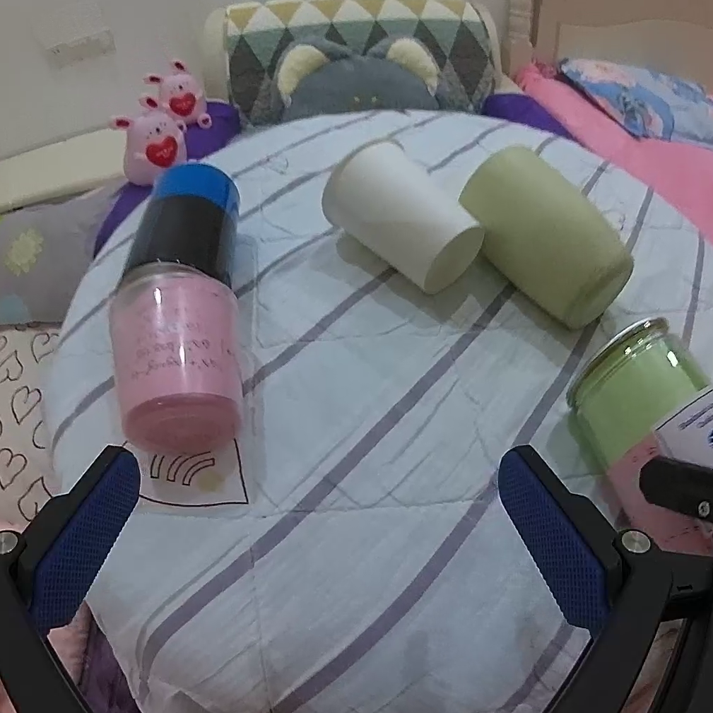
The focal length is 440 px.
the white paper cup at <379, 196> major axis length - 102mm
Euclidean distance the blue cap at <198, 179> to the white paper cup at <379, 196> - 116mm
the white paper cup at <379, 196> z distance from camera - 249mm
